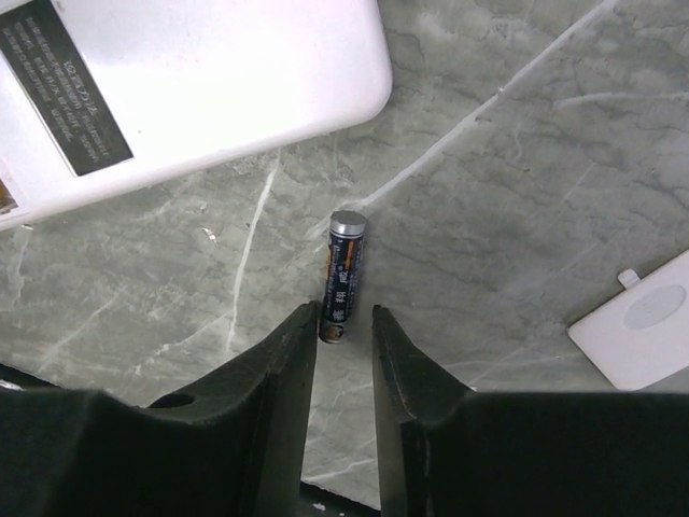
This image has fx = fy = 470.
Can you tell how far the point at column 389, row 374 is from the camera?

I'd say 89 millimetres.

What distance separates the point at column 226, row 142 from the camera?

About 112 millimetres from the camera.

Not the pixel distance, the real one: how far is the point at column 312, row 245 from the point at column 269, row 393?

They're about 69 millimetres apart.

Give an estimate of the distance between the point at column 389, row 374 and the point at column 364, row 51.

Somewhere around 67 millimetres.

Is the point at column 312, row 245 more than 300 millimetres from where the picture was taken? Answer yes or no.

no

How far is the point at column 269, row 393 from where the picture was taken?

Estimated at 79 millimetres.

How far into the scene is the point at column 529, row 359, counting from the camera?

The depth is 155 millimetres.

